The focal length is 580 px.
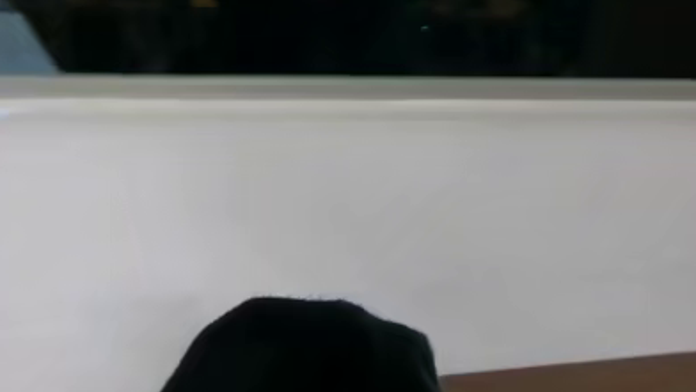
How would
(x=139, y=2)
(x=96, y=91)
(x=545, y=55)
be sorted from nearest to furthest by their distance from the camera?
(x=96, y=91), (x=139, y=2), (x=545, y=55)

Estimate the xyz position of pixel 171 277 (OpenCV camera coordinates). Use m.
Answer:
(-0.183, 0.084, 0.607)

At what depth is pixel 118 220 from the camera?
0.56 m

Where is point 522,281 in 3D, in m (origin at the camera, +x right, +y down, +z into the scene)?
(0.208, 0.101, 0.692)

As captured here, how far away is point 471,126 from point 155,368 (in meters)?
0.44

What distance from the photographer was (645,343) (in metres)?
0.79

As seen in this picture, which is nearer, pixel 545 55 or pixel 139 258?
pixel 139 258

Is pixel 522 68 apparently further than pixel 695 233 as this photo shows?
No

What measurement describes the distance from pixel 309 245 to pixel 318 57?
0.20 m

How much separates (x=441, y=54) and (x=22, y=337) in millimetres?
535

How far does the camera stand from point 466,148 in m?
0.59

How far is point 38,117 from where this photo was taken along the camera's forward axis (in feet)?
1.65

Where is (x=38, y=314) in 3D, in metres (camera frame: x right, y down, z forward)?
(-0.320, 0.122, 0.604)

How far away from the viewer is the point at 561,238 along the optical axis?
2.194 feet

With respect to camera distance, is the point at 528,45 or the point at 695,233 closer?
the point at 528,45

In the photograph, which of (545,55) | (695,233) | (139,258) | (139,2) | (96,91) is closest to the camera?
(96,91)

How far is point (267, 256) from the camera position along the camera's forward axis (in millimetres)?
614

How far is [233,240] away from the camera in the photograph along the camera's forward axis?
0.60 m

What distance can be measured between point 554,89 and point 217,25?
35.1cm

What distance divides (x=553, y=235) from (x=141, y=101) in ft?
1.52

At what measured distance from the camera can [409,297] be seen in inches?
26.61

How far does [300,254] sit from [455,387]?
277mm

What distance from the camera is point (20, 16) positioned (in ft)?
1.75
